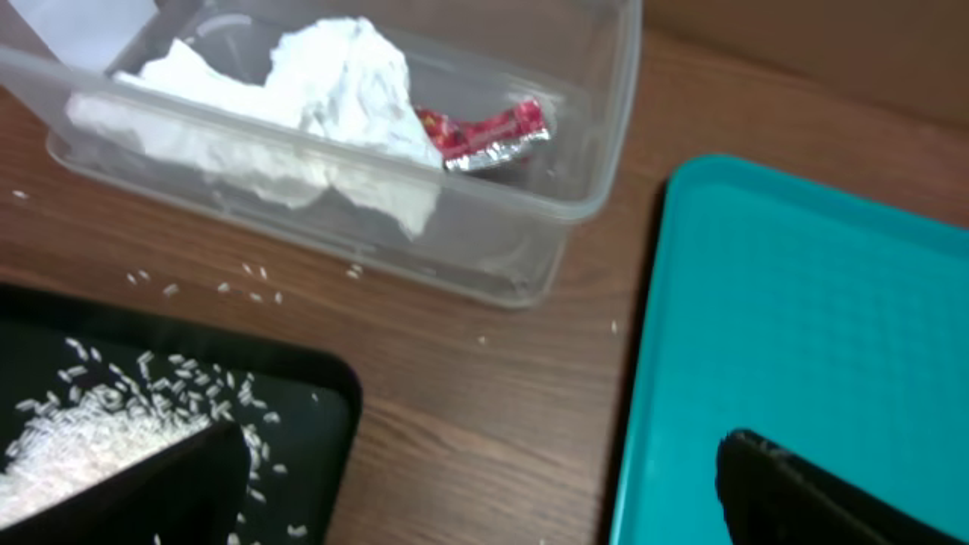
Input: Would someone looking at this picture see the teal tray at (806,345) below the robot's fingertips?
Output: No.
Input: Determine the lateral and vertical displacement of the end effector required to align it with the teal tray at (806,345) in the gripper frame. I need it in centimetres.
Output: Right: 21 centimeters and down: 11 centimeters.
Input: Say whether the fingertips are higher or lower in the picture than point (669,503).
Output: Higher.
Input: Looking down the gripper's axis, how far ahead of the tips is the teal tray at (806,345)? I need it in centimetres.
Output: About 19 centimeters.
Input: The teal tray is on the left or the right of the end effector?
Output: Right.
